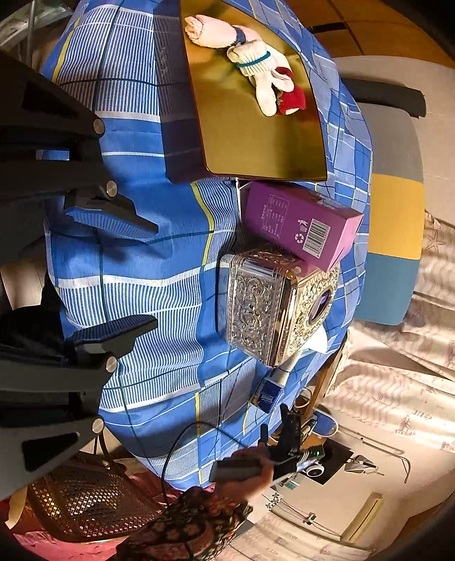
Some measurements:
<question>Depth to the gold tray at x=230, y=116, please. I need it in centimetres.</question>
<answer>About 20.9 centimetres from the camera.</answer>
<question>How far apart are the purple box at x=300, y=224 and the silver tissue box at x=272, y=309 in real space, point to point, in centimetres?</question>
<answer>I get 8.8 centimetres.</answer>
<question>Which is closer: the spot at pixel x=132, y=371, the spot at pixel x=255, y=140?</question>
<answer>The spot at pixel x=132, y=371, it seems.</answer>
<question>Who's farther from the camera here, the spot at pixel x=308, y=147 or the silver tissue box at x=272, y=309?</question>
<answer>The farther one is the spot at pixel x=308, y=147.</answer>
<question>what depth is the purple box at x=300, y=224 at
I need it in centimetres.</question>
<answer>It's roughly 19.8 centimetres from the lens.</answer>
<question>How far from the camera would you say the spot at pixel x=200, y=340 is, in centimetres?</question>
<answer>I'd estimate 26.1 centimetres.</answer>
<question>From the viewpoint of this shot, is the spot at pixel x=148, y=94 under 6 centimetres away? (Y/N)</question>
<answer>N</answer>
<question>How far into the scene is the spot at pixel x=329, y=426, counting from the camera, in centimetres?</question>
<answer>It's roughly 146.6 centimetres from the lens.</answer>
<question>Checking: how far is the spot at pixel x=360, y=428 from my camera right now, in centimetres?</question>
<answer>Estimated at 129.3 centimetres.</answer>
